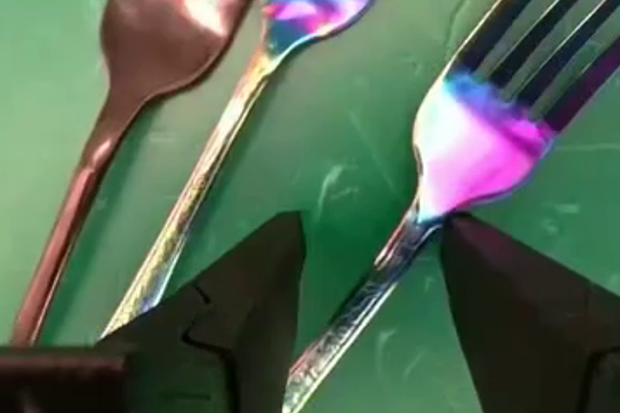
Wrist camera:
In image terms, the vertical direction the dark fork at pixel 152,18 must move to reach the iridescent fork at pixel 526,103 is down.
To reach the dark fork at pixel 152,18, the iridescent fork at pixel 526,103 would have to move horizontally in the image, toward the left.
